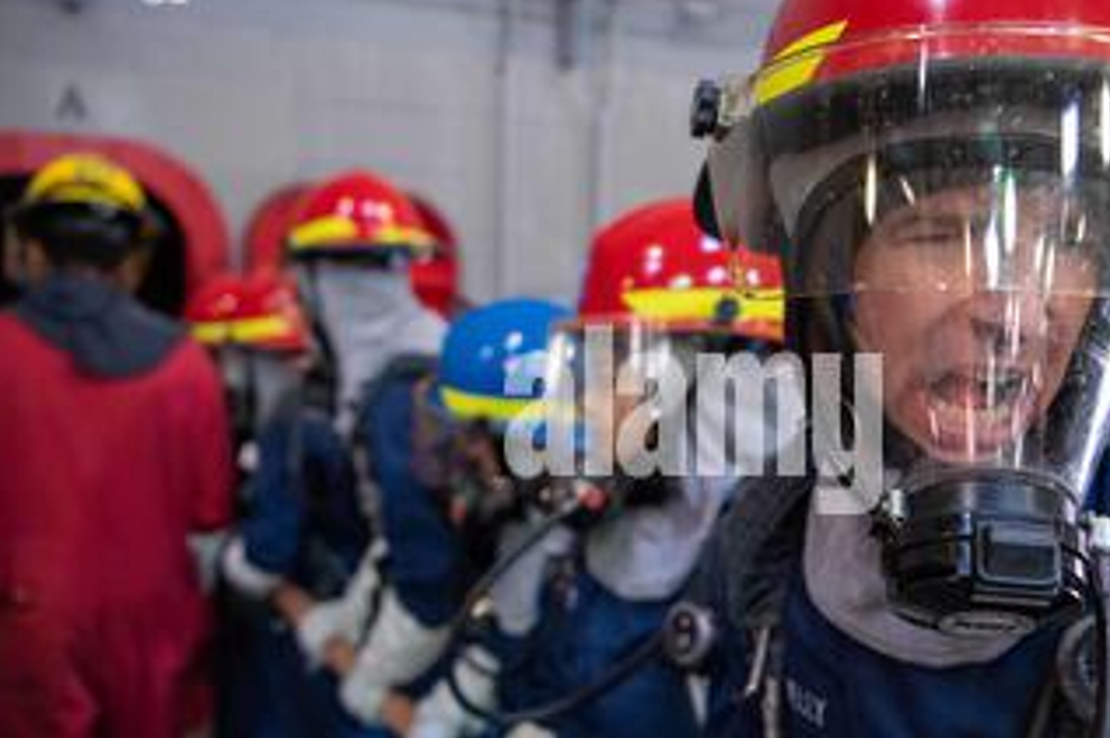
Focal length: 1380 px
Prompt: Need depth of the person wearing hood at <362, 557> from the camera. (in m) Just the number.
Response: 2.40

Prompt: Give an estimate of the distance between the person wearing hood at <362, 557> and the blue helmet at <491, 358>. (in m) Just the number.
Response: 0.86

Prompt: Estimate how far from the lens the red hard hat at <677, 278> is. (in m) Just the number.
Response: 1.47

